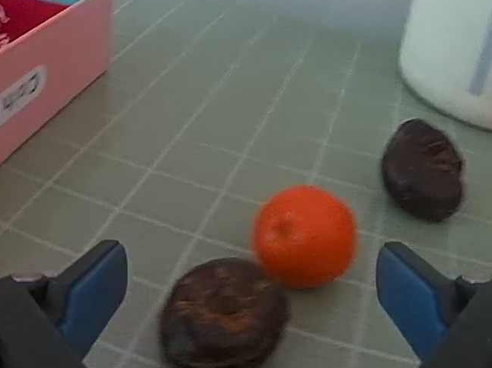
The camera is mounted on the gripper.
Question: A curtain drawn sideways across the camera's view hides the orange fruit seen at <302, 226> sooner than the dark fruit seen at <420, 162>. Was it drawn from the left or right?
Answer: Left.

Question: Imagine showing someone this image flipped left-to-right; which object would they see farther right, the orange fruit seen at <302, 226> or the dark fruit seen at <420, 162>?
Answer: The orange fruit.

